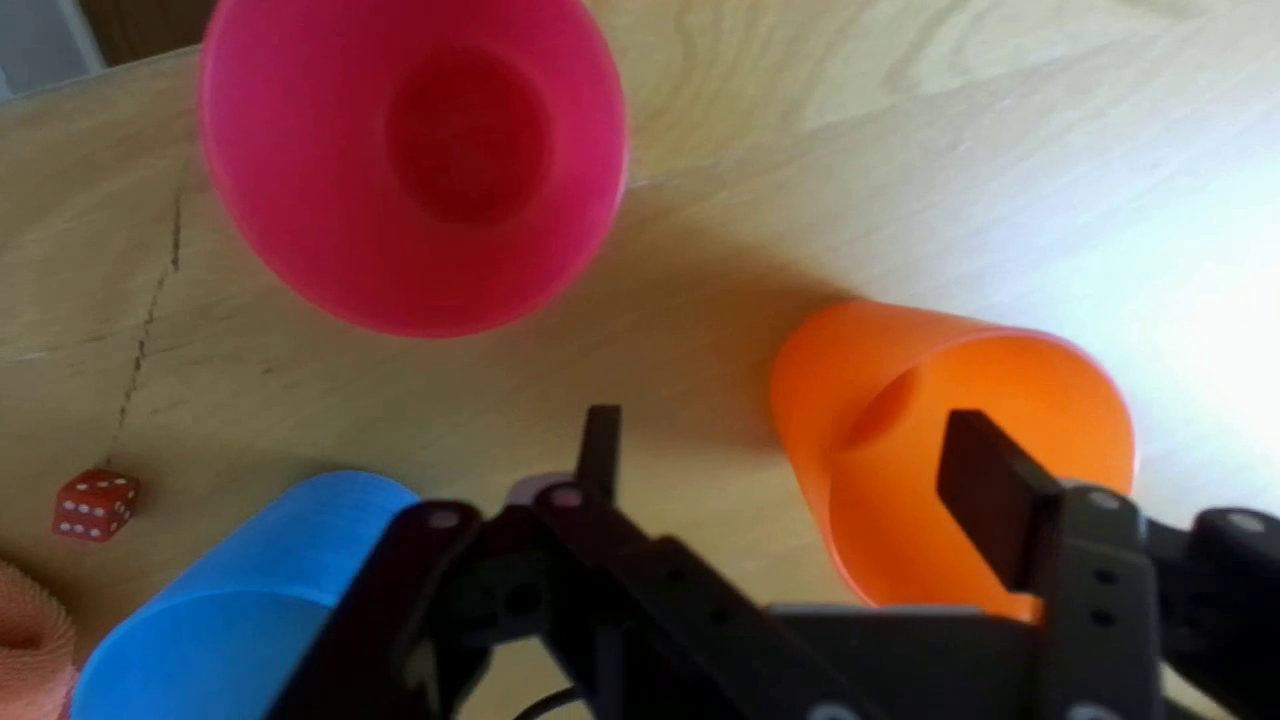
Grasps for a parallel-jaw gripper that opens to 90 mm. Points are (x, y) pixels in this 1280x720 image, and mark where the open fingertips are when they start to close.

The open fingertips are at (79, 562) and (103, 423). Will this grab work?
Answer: Yes

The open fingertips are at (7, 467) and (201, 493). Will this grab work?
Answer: No

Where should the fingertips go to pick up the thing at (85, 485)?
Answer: [[91, 574], [115, 415]]

